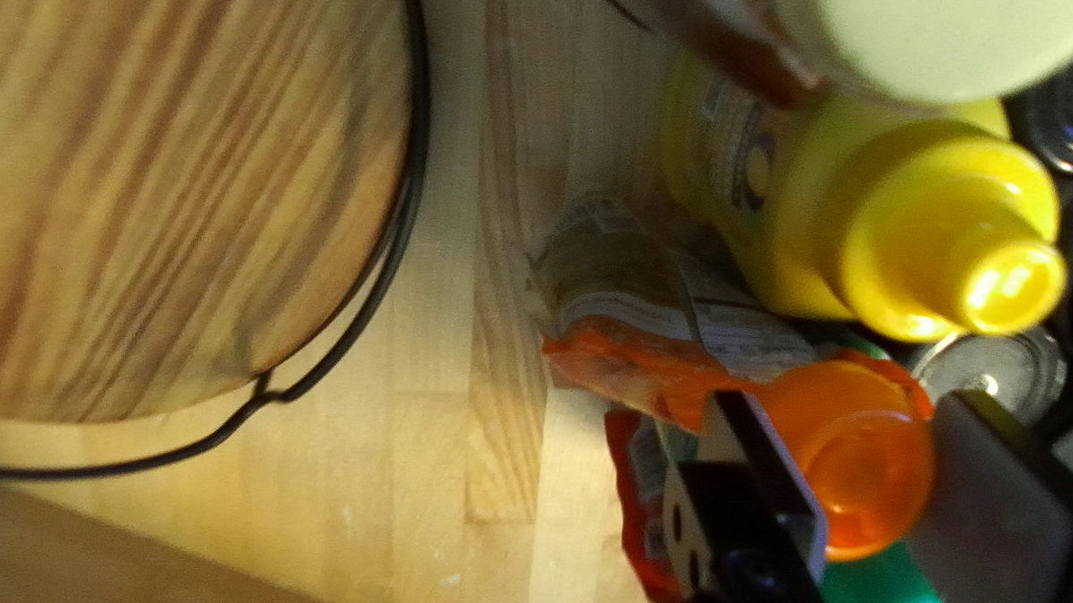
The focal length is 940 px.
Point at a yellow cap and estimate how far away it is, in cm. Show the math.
Pixel: (950, 266)
Endpoints: (846, 238), (1057, 219)
Apparent span = sqrt((1057 - 846)^2 + (238 - 219)^2) = 212 px
True span: about 3.7 cm
Distance = focal length * true span / apparent span = 940 * 3.7 / 212 = 16.4 cm
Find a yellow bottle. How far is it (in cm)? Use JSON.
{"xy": [883, 208], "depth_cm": 17.2}
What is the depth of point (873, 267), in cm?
17.6
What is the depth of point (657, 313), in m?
0.21
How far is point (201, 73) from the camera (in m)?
0.26
